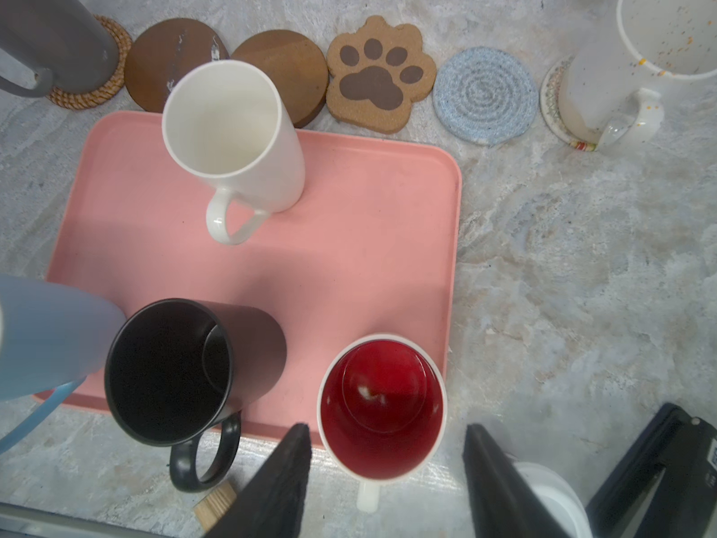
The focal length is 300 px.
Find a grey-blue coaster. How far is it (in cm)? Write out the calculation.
Position in the image: (486, 93)
Opposite edges: (438, 117), (530, 74)
Size in pixels = √((530 - 438)² + (117 - 74)²) = 102 px
Actual size ≈ 10.6 cm
Depth = focal length · actual size / size in pixels = 300 · 10.6 / 102 = 31.2 cm
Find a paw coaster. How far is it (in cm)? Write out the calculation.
Position in the image: (381, 68)
Opposite edges: (327, 59), (431, 88)
Size in pixels = √((431 - 327)² + (88 - 59)²) = 108 px
Actual size ≈ 11.5 cm
Depth = focal length · actual size / size in pixels = 300 · 11.5 / 108 = 31.9 cm
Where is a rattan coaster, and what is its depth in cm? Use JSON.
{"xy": [87, 100], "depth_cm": 32.4}
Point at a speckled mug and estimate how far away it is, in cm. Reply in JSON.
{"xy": [662, 44], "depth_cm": 26.2}
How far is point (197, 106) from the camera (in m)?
0.225
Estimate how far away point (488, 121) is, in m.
0.308
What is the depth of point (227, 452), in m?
0.243
